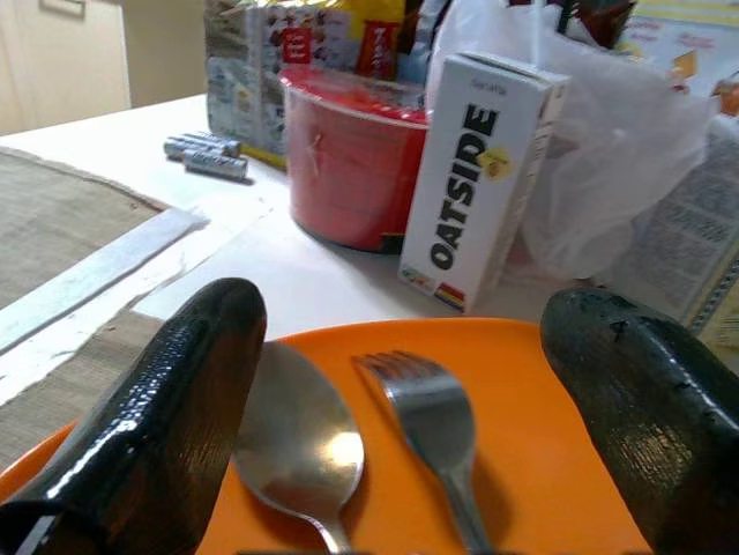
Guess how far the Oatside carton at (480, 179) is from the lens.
7.8 in

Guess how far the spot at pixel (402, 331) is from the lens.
7.5 in

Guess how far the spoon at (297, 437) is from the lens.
5.5 in

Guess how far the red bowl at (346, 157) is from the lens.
9.6 in

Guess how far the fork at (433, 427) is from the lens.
5.6 in

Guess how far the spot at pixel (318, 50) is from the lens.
12.3 in

